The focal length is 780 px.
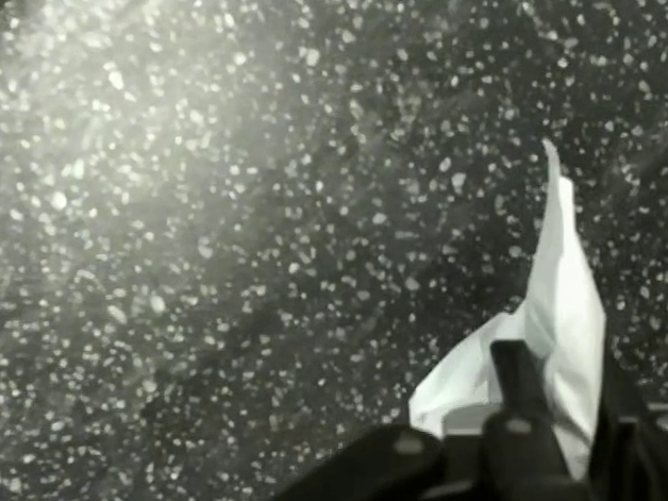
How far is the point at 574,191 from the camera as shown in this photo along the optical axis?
6.97 inches

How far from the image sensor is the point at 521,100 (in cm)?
17.2

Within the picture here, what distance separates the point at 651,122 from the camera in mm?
172

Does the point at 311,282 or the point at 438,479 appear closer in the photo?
the point at 438,479

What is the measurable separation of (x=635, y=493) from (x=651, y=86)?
9.2 centimetres

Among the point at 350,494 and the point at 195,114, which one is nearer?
the point at 350,494

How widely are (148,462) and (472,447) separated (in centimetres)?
10.4

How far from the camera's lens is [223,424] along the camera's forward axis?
197mm

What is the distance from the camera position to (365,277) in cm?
18.5

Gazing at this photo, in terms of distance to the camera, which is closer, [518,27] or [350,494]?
[350,494]

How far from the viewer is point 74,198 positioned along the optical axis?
18.2cm

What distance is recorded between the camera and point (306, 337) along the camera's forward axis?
0.190 m

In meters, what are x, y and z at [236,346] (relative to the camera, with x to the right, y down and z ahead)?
(-0.023, 0.023, 0.191)

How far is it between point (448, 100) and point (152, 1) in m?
0.066

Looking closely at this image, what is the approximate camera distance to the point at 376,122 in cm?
17.5

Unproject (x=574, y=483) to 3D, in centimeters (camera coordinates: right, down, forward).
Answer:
(3.2, 3.1, 10.0)

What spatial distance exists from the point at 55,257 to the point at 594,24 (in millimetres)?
132

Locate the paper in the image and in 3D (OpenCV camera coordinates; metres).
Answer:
(570, 316), at (0.046, 0.013, 0.148)
